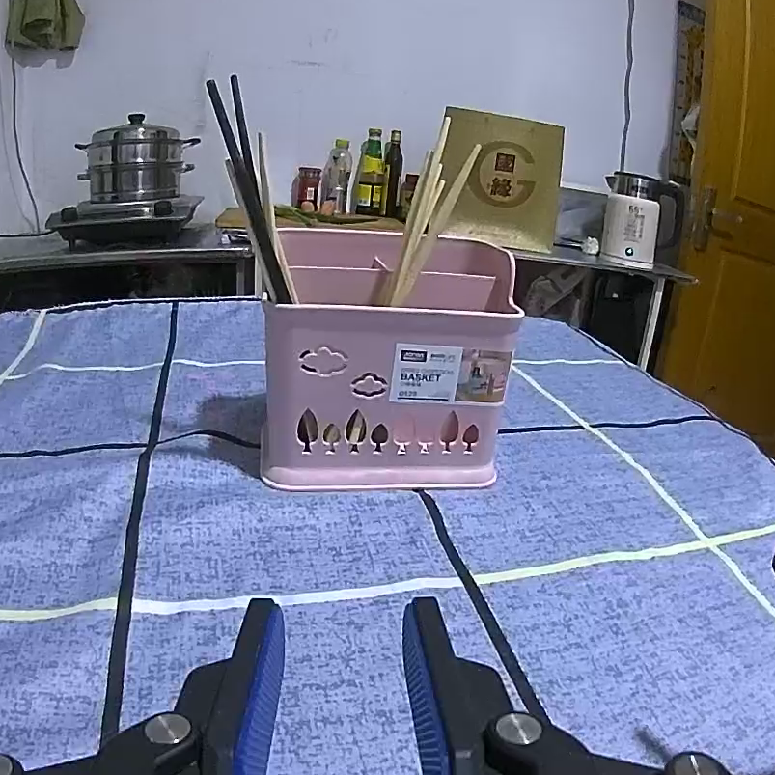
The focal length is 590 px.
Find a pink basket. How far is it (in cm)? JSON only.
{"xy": [379, 394], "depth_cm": 32.9}
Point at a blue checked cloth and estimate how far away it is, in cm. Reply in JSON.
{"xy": [57, 489], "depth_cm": 31.4}
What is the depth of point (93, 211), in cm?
116.1
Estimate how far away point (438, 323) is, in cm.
31.0
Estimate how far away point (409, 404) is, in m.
0.335
